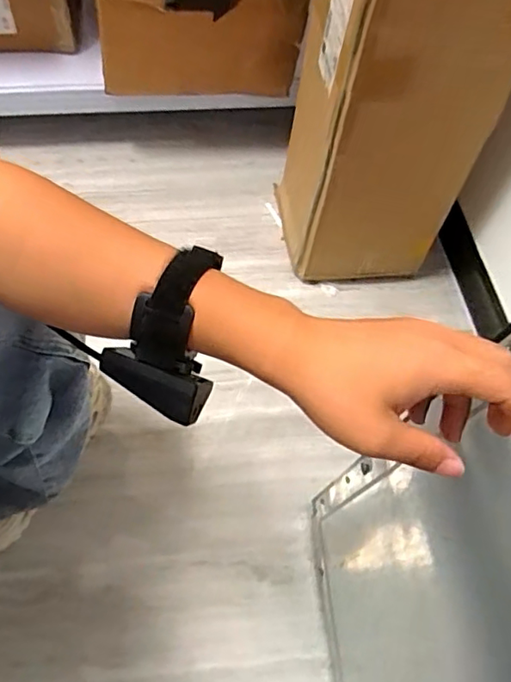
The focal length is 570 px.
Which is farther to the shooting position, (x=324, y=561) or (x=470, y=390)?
(x=324, y=561)

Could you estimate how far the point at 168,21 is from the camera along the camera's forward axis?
78.0 cm

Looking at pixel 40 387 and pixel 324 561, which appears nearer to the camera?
pixel 40 387

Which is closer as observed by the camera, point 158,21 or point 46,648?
point 46,648

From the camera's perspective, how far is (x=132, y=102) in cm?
94.1

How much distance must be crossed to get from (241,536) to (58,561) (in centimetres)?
23.8

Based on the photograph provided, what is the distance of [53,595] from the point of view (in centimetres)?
69.7

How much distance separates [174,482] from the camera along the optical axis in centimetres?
78.1

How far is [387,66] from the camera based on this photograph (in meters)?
0.60

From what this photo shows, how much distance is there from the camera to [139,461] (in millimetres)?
785

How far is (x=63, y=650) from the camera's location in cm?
68.0

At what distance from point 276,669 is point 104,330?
55.5cm

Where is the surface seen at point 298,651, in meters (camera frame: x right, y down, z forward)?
(0.045, 0.375, 0.718)

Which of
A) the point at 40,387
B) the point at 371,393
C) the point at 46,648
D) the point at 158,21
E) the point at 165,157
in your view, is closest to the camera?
the point at 371,393

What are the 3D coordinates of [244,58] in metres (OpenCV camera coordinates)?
(-0.023, -0.443, 0.872)

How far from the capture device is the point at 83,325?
341 millimetres

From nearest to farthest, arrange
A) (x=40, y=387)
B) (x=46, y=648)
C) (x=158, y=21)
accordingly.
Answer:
(x=40, y=387) < (x=46, y=648) < (x=158, y=21)

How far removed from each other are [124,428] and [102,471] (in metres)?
0.07

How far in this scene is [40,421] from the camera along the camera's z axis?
1.473 feet

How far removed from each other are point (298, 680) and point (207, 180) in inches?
31.64

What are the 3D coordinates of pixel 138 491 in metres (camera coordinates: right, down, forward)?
(-0.165, 0.203, 0.770)

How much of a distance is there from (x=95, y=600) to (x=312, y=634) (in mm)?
272

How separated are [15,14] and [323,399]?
0.89m
